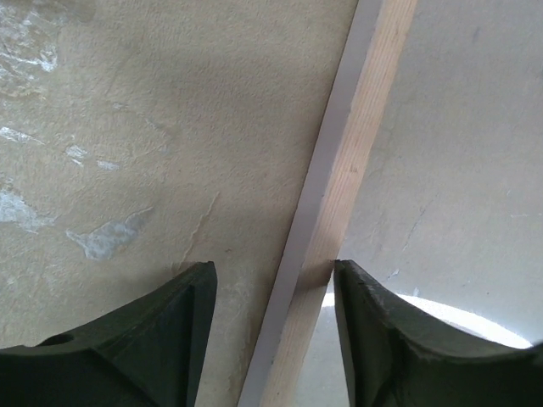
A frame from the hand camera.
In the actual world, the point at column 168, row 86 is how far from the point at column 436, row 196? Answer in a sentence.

It's about 0.140 metres.

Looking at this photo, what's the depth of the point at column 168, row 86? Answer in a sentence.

I'd say 0.137 metres.

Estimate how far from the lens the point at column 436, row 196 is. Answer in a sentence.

I'd estimate 0.187 metres.

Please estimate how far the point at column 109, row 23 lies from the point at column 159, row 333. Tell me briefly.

0.104 metres or so.

